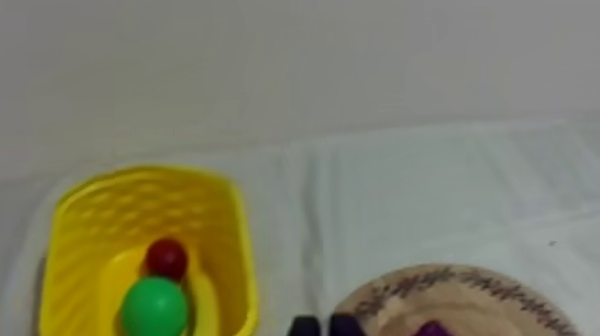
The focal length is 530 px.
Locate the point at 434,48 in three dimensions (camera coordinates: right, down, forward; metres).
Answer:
(0.188, -0.169, 0.716)

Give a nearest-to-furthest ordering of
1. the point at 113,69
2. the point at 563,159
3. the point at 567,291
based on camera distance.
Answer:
the point at 567,291
the point at 113,69
the point at 563,159

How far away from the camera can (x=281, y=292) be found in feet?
1.89

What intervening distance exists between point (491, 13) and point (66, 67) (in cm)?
57.3

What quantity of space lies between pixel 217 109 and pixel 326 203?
0.20 meters

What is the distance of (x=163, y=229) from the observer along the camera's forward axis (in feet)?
1.93

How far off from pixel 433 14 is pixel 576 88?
0.31 meters

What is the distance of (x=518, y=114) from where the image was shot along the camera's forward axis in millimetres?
818

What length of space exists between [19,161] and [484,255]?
2.099 ft

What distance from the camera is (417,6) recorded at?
66.6cm

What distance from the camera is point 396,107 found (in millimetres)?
773

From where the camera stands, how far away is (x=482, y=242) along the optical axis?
636 mm

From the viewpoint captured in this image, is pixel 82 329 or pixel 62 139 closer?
pixel 82 329

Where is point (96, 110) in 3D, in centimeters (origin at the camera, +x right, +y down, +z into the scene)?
(-27.1, -7.9, 66.9)

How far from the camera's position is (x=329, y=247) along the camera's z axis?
2.054ft

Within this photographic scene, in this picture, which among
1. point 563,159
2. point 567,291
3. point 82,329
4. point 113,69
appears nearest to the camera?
point 82,329

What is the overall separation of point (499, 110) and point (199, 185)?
0.51 metres

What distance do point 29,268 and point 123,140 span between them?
8.62 inches

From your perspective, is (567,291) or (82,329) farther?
(567,291)

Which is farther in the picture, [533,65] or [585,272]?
[533,65]

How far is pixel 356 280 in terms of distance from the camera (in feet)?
1.93

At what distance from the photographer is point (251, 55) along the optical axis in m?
0.67

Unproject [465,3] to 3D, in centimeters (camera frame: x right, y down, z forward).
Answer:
(22.2, -22.6, 67.3)
